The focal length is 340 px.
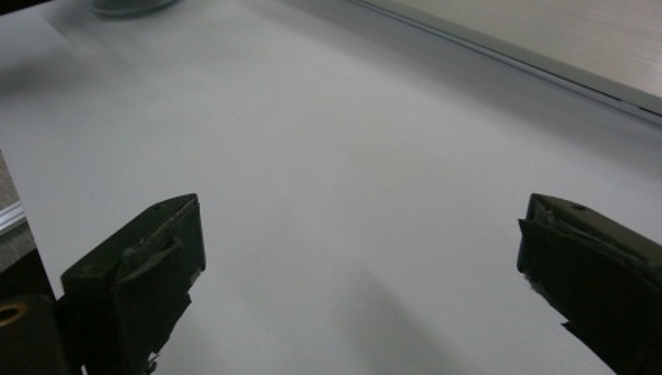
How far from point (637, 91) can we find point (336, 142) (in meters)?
0.18

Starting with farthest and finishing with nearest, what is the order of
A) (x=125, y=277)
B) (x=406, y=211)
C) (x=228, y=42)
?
(x=228, y=42)
(x=406, y=211)
(x=125, y=277)

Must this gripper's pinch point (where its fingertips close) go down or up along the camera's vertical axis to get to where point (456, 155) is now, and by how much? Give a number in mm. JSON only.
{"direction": "up", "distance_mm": 25}

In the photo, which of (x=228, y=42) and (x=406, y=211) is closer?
(x=406, y=211)

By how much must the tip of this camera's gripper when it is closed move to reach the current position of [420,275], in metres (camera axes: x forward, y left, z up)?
(0.047, -0.034, -0.035)

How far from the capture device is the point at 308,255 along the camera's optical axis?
16.9 centimetres

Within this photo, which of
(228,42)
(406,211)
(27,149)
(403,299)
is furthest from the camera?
(228,42)

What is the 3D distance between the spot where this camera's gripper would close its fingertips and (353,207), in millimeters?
73

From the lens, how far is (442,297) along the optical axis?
0.498 feet

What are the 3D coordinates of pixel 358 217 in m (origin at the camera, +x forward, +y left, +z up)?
(0.181, -0.015, -0.016)

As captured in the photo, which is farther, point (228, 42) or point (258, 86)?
point (228, 42)

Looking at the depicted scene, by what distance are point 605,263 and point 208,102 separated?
0.802ft

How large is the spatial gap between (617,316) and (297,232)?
0.14 metres

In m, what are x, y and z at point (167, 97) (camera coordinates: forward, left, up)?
(0.255, 0.123, 0.068)

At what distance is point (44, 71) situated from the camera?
0.29 m

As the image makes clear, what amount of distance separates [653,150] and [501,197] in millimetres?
94

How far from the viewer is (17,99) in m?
0.27

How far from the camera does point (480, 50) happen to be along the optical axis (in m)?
0.26

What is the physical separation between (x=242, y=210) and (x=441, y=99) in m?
0.15

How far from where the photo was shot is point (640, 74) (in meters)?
0.21

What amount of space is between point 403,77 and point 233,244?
16.9 cm

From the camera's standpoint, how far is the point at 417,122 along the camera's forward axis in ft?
0.72

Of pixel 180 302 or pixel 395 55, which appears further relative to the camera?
pixel 395 55

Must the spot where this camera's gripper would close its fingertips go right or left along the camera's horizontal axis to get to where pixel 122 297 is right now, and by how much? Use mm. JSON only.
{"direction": "left", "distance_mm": 45}

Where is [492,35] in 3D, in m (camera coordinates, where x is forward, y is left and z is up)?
(0.247, -0.119, 0.111)

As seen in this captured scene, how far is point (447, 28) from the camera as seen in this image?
0.27 meters

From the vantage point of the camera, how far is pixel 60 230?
0.19m
